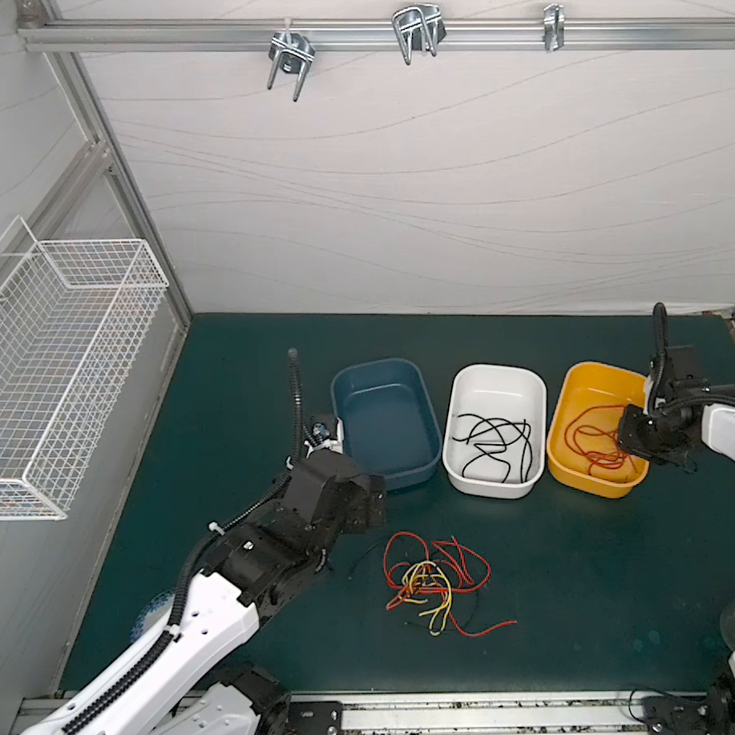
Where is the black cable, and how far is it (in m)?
(491, 437), 1.042 m
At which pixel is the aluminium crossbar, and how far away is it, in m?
(447, 31), 0.795 m
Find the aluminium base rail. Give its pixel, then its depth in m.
(687, 728), 0.746 m
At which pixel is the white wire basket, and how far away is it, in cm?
(10, 401), 69.7 cm
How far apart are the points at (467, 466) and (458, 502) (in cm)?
6.1
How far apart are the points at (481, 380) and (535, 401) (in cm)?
10.4
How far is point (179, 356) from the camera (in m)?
1.18
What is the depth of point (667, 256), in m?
1.17
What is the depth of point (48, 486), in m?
0.57
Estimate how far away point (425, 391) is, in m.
1.03
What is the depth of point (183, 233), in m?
1.10
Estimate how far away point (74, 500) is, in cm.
61.2
